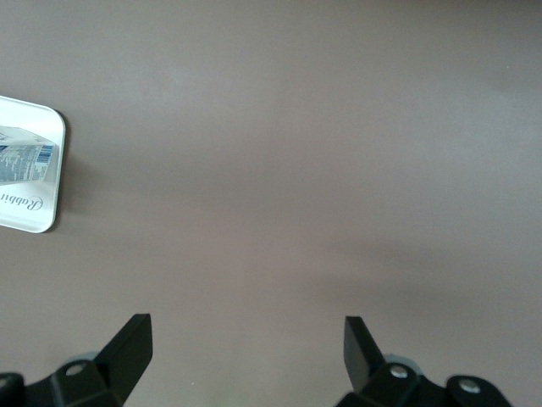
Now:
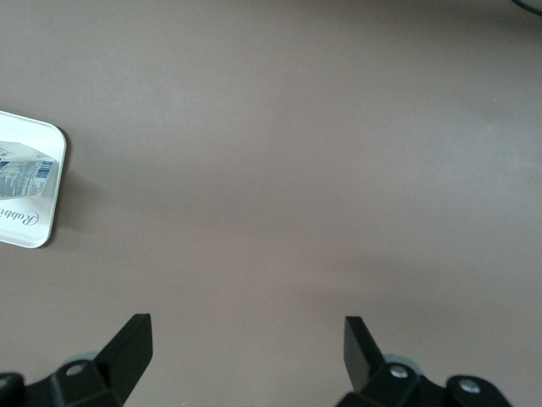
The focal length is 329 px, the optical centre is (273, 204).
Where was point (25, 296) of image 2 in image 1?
[34, 280]
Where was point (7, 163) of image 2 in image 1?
[6, 147]
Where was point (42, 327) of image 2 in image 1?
[52, 310]
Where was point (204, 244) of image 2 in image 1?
[207, 226]
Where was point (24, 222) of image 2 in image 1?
[29, 207]
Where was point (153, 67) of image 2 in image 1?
[149, 45]
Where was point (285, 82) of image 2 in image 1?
[286, 56]
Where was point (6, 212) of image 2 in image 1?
[10, 197]
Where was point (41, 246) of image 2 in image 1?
[46, 231]
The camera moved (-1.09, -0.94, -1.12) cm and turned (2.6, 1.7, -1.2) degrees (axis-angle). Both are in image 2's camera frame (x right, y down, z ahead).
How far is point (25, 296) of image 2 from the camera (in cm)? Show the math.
In image 1: (34, 280)
Lens distortion: small
Corrected for the turn = (34, 280) rotated by (-2.6, -1.7, 1.2) degrees = (14, 292)
Disparity in x = 14 − 25 = -11 px
Pixels from centre = 14 − 273 = -259 px
Depth = (focal length × move right − pixels from centre × move ahead) ÷ disparity = (329 × (-1.09) − (-259) × (-1.12)) ÷ (-11) = (-358.61 − 290.08) ÷ (-11) = -648.69 ÷ (-11) = 59.0 cm
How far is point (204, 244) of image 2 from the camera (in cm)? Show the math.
In image 1: (207, 226)
Lens distortion: small
Corrected for the turn = (207, 226) rotated by (-2.6, -1.7, 1.2) degrees = (196, 240)
Disparity in x = 196 − 204 = -8 px, too small to triangulate
Depth ≈ 58.0 cm
